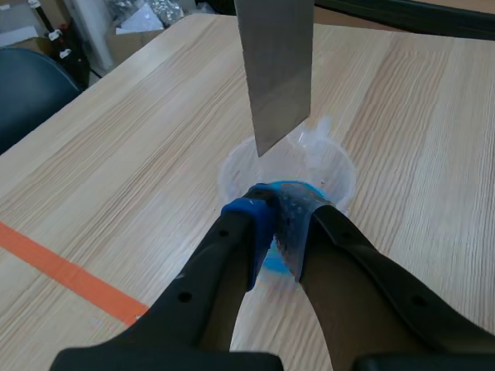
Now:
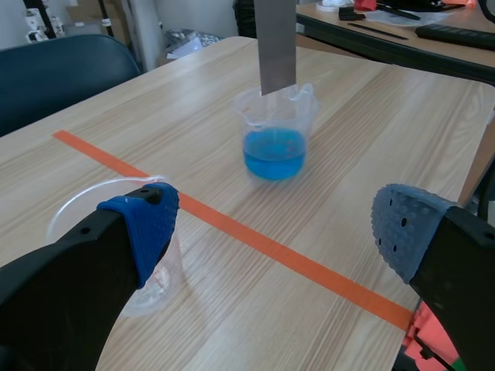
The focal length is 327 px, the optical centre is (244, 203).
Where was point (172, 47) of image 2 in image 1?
[120, 19]
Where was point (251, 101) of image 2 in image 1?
[243, 162]
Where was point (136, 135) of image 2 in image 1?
[83, 207]
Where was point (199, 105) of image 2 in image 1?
[164, 138]
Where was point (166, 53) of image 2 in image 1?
[115, 28]
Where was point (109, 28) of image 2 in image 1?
[39, 9]
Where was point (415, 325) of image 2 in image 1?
out of view
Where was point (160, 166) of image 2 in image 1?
[124, 265]
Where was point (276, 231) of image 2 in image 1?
out of view
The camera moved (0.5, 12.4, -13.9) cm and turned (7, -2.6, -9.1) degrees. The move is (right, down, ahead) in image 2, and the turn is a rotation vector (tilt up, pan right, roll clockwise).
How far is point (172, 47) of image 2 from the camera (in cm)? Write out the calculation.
In image 1: (120, 19)
Lens distortion: small
Corrected for the turn = (120, 19) rotated by (-7, 2.6, 9.1) degrees = (169, 56)
Disparity in y = 56 − 47 = 9 px, too small to triangulate
Depth ≈ 239.4 cm
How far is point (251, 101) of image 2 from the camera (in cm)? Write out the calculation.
In image 1: (243, 162)
Lens distortion: small
Corrected for the turn = (243, 162) rotated by (-7, 2.6, 9.1) degrees = (261, 204)
Disparity in y = 204 − 101 = 103 px
Pixels from centre = 204 − 203 = 1 px
Depth = (focal length × move down − pixels from centre × move ahead) ÷ disparity = (327 × 12.4 − 1 × (-13.9)) ÷ 103 = (4054.8 − (-13.9)) ÷ 103 = 4068.7 ÷ 103 = 39.5 cm
